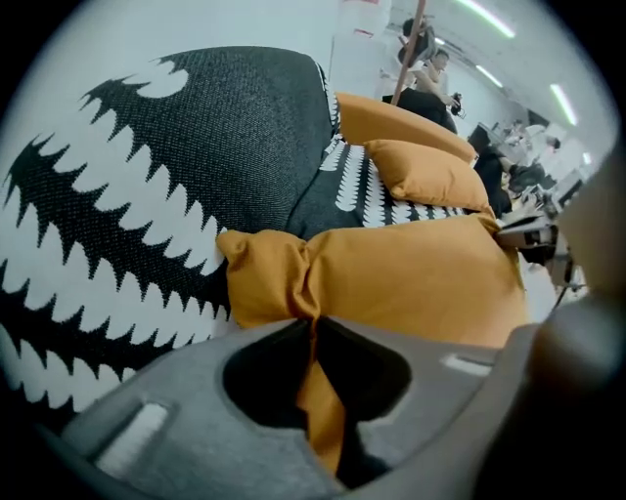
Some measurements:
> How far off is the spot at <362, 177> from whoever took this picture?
It's roughly 34.3 centimeters from the lens.
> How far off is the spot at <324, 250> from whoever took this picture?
It's roughly 12.7 centimeters from the lens.
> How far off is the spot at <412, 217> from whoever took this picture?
It's roughly 29.2 centimeters from the lens.
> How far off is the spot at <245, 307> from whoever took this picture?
It's roughly 11.1 centimeters from the lens.
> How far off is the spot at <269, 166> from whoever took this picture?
It's roughly 16.3 centimeters from the lens.
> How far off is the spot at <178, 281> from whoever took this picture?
It's roughly 8.4 centimeters from the lens.
